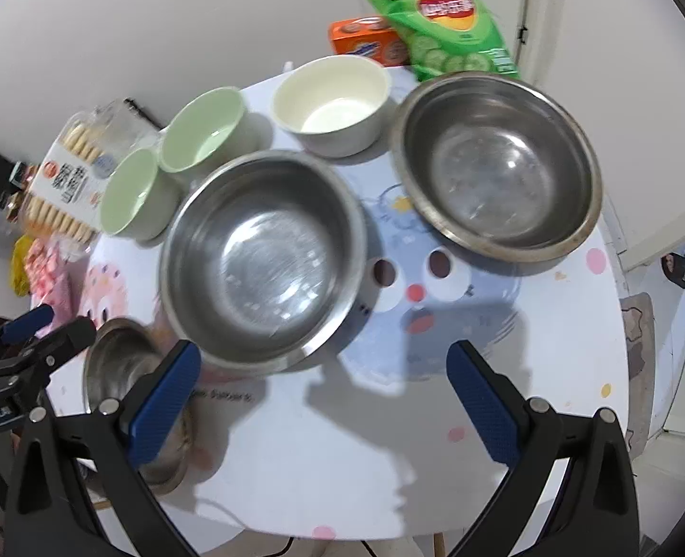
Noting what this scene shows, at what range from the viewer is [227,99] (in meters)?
0.274

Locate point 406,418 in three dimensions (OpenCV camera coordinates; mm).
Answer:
(52, 110, 208)

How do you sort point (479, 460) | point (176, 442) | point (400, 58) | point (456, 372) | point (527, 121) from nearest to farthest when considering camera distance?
point (456, 372), point (479, 460), point (527, 121), point (176, 442), point (400, 58)

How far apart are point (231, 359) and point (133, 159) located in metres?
0.295

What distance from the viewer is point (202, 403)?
0.806 ft

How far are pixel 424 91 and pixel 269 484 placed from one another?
376 millimetres

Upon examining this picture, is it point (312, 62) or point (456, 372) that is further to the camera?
point (312, 62)

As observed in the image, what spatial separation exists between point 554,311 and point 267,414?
0.850 ft

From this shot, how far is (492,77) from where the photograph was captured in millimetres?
198

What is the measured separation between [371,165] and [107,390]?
389 millimetres

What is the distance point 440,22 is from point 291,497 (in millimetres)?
457

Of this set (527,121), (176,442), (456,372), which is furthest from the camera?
(176,442)

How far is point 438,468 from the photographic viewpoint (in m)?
0.191

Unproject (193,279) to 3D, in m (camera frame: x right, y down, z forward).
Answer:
(-0.138, 0.003, 0.248)

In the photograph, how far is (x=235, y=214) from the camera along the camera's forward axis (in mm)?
266

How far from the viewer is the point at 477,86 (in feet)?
0.681

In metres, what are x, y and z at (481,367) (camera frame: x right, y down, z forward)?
(0.048, 0.031, 0.089)

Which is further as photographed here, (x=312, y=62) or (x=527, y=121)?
(x=312, y=62)

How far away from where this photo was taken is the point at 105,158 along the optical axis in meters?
0.307

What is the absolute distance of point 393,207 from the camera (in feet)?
0.817

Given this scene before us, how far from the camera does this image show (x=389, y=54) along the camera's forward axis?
0.270 m

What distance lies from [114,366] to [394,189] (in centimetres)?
36.0

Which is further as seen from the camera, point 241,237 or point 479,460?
point 241,237
